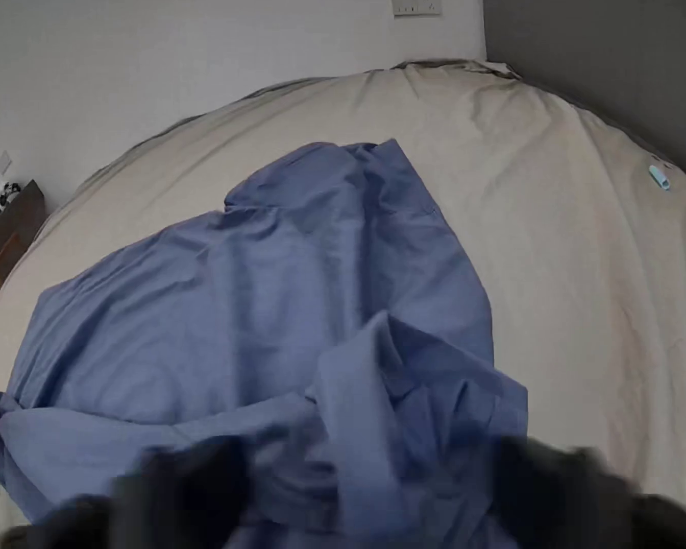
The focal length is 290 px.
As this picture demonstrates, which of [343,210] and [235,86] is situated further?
[235,86]

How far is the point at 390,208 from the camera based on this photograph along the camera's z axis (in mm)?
230

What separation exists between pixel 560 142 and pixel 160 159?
866 millimetres

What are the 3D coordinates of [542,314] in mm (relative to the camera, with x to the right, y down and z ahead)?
(124, 22, 151)

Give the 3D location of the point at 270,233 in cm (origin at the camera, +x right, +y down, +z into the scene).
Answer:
(-6.3, -3.7, 24.8)

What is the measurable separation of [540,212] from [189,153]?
661 millimetres

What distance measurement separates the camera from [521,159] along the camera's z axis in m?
0.284

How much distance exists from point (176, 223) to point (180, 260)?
0.084 metres

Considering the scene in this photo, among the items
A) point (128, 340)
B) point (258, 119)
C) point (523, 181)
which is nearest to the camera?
point (128, 340)

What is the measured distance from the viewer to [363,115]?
0.470 metres

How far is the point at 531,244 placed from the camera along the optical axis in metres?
0.191

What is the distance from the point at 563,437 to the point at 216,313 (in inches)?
9.36

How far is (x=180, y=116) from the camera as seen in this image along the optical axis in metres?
0.985

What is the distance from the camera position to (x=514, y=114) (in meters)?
0.398

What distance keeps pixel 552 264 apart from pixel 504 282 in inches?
1.83

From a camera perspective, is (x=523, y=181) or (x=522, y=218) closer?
(x=522, y=218)

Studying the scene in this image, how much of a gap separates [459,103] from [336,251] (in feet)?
1.502

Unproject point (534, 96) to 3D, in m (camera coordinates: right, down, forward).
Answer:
(0.423, -0.434, 0.499)

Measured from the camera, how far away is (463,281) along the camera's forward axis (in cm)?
17.1

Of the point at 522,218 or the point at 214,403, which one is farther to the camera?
the point at 522,218

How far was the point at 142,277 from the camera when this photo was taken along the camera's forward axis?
0.270 metres

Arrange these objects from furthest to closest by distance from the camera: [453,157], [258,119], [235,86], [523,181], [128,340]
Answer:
[235,86]
[258,119]
[453,157]
[523,181]
[128,340]

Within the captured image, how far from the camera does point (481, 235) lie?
208 mm
